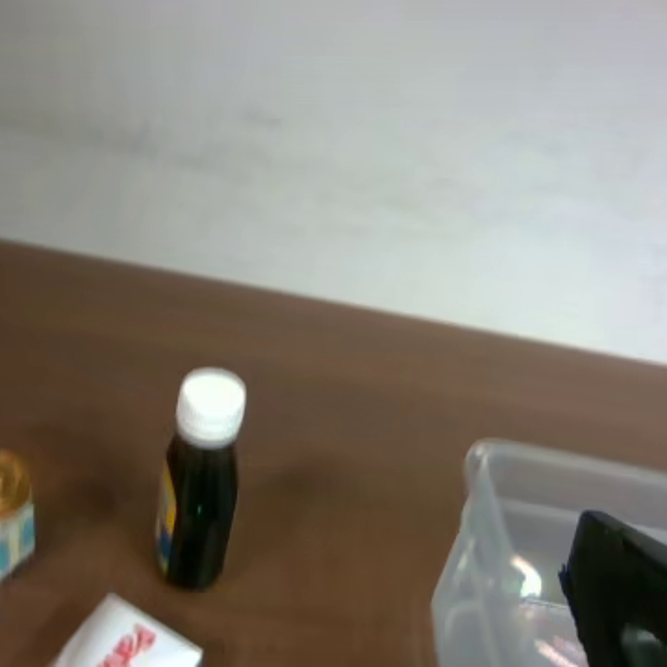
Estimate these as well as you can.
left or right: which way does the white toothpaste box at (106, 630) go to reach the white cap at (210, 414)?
right
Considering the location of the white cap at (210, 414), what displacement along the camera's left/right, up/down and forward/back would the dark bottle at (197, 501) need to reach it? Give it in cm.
right by 0.8, up by 4.2, back by 1.6
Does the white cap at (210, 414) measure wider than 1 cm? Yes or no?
Yes
